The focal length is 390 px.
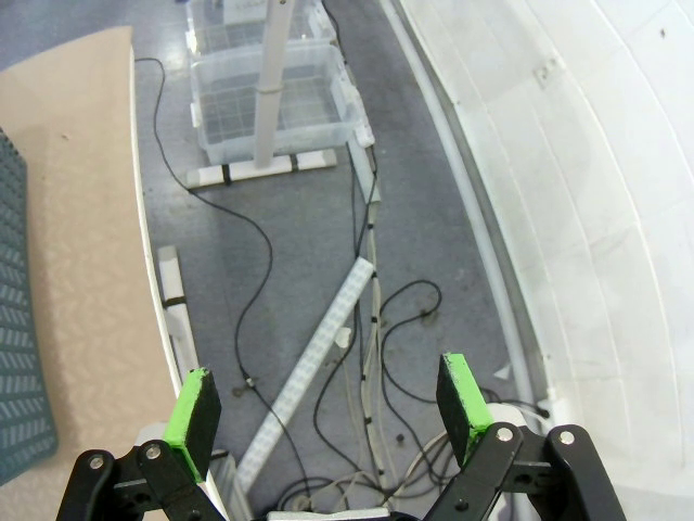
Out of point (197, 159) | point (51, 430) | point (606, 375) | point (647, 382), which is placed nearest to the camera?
point (51, 430)

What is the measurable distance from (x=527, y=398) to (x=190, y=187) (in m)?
1.368

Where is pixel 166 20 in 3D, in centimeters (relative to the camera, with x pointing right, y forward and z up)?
(-77.6, 132.8, 108.0)

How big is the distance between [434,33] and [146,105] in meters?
1.163

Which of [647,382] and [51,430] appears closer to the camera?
[51,430]

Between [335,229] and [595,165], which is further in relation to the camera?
[335,229]

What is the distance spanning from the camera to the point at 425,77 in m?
1.485

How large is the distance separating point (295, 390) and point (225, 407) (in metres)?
0.218

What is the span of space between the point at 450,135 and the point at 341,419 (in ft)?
3.629

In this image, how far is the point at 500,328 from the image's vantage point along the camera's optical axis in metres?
1.322

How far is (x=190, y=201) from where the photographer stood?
1194 mm

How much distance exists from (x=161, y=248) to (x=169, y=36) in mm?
924

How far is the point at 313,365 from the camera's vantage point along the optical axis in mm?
1154

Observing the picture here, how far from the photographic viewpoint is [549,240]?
1122 mm

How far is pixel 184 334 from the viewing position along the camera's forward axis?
1.089 metres

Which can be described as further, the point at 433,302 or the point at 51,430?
the point at 433,302

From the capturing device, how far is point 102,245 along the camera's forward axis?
282 millimetres

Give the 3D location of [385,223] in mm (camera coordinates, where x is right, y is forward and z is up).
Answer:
(130, 1319, 163)

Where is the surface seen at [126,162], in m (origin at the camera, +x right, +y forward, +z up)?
(-0.194, 0.301, 0.096)

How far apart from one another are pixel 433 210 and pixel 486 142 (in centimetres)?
31.7

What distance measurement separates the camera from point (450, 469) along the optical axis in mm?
1170

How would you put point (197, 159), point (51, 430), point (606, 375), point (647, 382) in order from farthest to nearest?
point (197, 159)
point (606, 375)
point (647, 382)
point (51, 430)

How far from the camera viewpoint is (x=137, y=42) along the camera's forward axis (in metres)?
1.278
